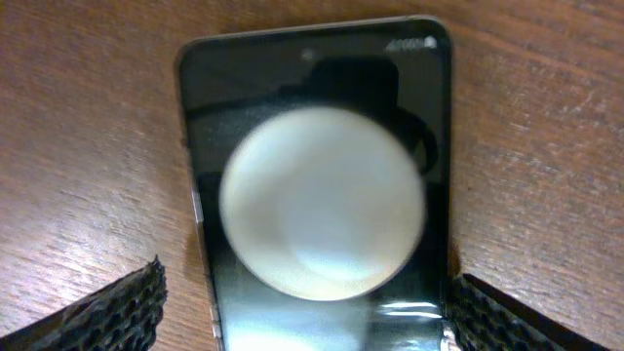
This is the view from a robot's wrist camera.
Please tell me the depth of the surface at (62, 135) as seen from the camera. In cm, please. Depth: 10.4 centimetres.
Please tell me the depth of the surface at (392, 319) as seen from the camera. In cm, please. Depth: 10.2 centimetres.
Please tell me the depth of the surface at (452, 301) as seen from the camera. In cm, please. Depth: 9.9 centimetres.
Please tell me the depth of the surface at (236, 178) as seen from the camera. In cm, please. Depth: 9.5 centimetres.
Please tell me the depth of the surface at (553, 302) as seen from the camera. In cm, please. Depth: 10.1 centimetres.
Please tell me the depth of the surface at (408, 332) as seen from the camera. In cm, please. Depth: 10.2 centimetres.
